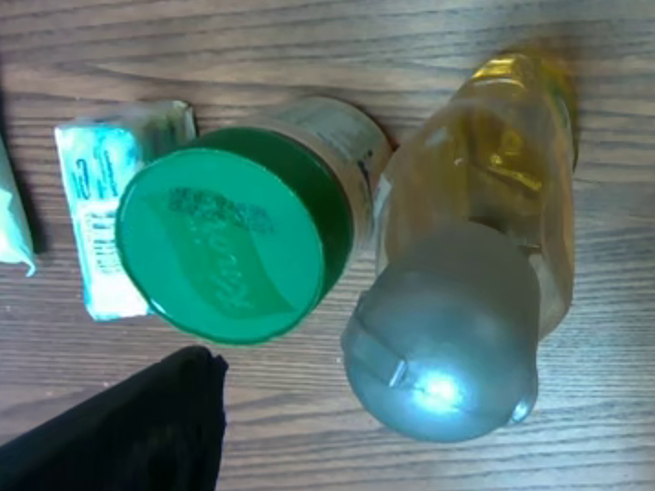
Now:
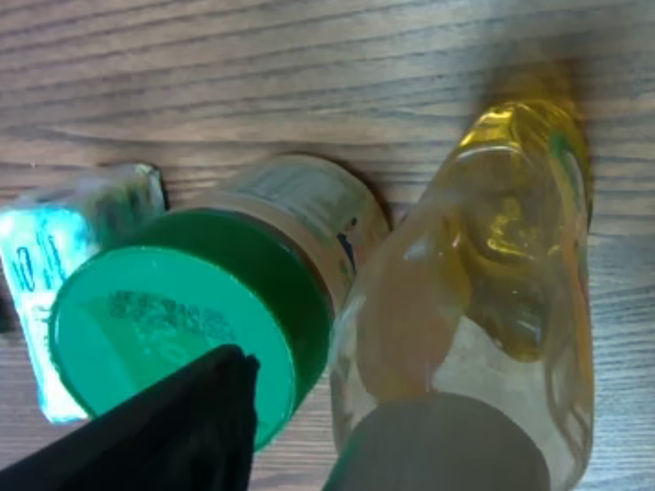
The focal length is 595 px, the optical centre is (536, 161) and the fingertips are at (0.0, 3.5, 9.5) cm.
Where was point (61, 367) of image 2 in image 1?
[122, 252]
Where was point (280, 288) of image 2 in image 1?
[314, 193]
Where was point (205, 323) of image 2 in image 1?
[250, 218]
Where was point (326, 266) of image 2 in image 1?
[349, 184]
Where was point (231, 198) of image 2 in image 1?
[269, 121]
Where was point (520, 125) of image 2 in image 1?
[521, 67]
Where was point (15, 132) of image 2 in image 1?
[63, 68]
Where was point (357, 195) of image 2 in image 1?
[372, 133]
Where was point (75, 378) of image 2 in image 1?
[134, 262]
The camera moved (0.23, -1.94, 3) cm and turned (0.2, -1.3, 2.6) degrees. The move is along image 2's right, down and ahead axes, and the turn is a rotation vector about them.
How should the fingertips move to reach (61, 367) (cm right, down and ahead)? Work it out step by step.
In image 1: (122, 252)
Lens distortion: small
Corrected for the turn = (122, 252) rotated by (-0.2, 1.3, -2.6) degrees = (146, 271)
Disparity in y = 271 - 367 = -96 px
Pixels from centre = 271 - 161 = 110 px
Depth = (focal length * move down - pixels from centre * move ahead) / disparity = (595 * (-1.94) - 110 * 3) / (-96) = (-1154.3 - 330) / (-96) = -1484.3 / (-96) = 15.5 cm
Right of the camera ~ -12.6 cm
Down from the camera ~ 5.4 cm
Offset = (right, down, depth) - fingertips = (-12.6, 5.4, 15.5) - (0.0, 3.5, 9.5) = (-12.6, 1.9, 6.0) cm
Between the fingers? no
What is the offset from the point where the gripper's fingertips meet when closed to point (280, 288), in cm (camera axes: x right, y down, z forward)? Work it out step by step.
In image 1: (314, 193)
Lens distortion: small
Corrected for the turn = (314, 193) rotated by (-0.2, 1.3, -2.6) degrees = (331, 204)
Disparity in y = 204 - 288 = -84 px
Pixels from centre = 204 - 161 = 43 px
Depth = (focal length * move down - pixels from centre * move ahead) / disparity = (595 * (-1.94) - 43 * 3) / (-84) = (-1154.3 - 129) / (-84) = -1283.3 / (-84) = 15.3 cm
Right of the camera = (x - centre x) * depth / focal length = (280 - 536) * 15.3 / 595 = -6.6 cm
Down from the camera = (y - centre y) * depth / focal length = (288 - 161) * 15.3 / 595 = 3.3 cm
Offset = (right, down, depth) - fingertips = (-6.6, 3.3, 15.3) - (0.0, 3.5, 9.5) = (-6.6, -0.2, 5.8) cm
Between the fingers? no
